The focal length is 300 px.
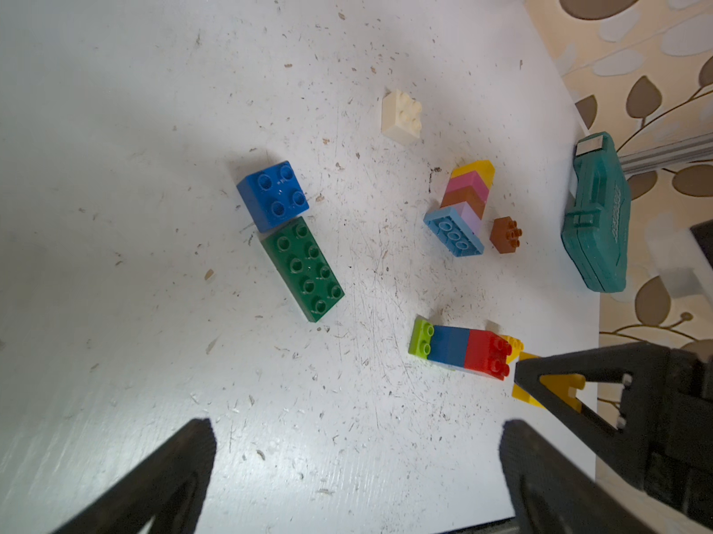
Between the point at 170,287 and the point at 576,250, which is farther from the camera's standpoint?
the point at 576,250

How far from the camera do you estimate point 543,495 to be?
0.242 feet

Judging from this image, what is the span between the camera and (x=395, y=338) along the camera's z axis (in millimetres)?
265

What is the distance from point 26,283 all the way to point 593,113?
910 mm

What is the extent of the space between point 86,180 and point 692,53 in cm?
87.3

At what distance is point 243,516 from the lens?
179mm

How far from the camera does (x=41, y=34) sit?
0.138 metres

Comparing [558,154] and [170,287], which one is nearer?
[170,287]

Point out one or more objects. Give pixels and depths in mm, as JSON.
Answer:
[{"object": "long green brick", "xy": [304, 270], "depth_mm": 203}, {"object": "brown brick", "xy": [505, 236], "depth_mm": 366}, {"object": "light blue brick", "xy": [455, 232], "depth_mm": 294}, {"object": "blue square brick", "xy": [273, 194], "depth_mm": 184}, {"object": "white brick", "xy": [402, 116], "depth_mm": 256}]

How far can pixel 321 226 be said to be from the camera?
0.225 m

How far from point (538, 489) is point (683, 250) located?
185 mm

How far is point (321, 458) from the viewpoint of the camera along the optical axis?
0.214 m

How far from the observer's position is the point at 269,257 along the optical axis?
199mm

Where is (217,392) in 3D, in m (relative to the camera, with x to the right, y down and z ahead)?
(-0.082, 0.069, 0.175)

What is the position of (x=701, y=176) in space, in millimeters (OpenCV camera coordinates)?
(760, -187, 652)

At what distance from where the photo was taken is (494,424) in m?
0.356

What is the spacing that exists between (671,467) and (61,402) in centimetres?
27.6

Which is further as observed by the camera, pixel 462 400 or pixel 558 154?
pixel 558 154
